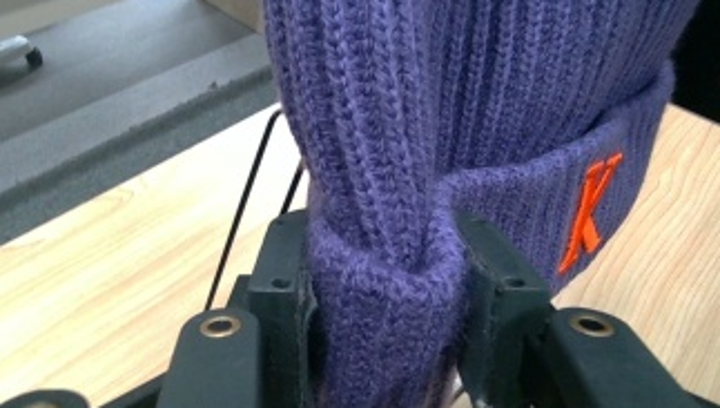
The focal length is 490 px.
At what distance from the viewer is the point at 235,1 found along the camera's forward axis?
1.802m

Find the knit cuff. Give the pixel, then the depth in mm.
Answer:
(384,311), 77 mm

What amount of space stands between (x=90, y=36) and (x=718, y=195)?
1.900 m

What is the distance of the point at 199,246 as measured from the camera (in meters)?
0.388

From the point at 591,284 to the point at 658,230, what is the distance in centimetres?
9.5

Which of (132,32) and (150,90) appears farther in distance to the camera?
(132,32)

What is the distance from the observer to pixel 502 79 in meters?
0.099

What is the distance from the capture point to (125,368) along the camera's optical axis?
31.4 cm

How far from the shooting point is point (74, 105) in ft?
4.703

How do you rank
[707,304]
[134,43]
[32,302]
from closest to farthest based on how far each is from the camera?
[32,302] → [707,304] → [134,43]

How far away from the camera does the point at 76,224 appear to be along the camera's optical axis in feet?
1.301

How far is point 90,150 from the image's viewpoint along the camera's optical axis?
1.308 metres

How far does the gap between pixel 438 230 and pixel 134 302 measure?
0.329 metres

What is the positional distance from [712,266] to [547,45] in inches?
15.80

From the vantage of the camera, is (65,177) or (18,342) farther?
(65,177)

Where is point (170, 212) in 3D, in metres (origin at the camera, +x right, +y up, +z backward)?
(-0.165, -0.008, -0.410)

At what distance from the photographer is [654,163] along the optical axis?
0.487 m

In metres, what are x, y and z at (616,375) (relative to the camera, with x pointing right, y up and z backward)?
(0.031, -0.021, -0.059)
